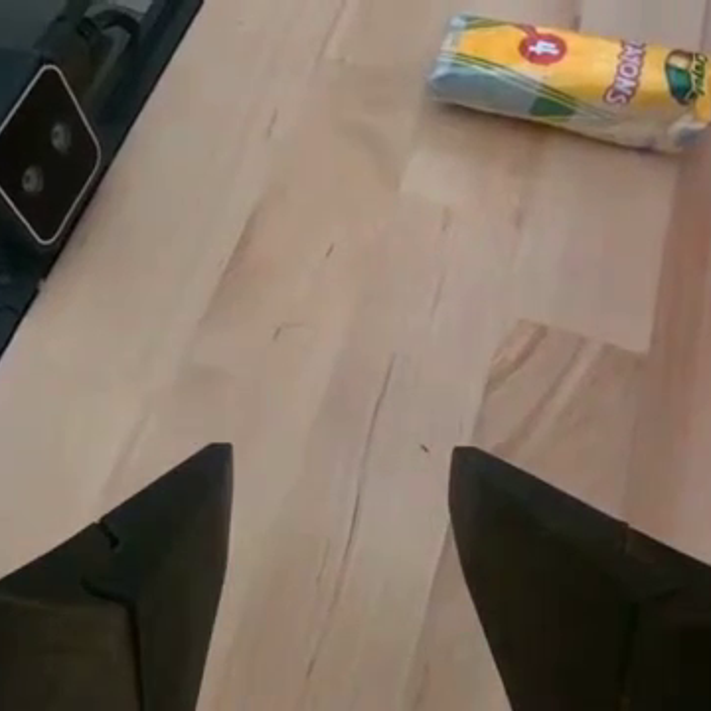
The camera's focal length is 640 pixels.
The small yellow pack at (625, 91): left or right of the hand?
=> right
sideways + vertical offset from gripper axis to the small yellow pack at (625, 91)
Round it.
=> right: 10 centimetres; up: 6 centimetres
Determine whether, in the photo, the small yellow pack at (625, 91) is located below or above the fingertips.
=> above
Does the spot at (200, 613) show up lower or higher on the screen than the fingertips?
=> lower
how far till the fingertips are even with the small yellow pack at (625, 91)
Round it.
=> 13 centimetres
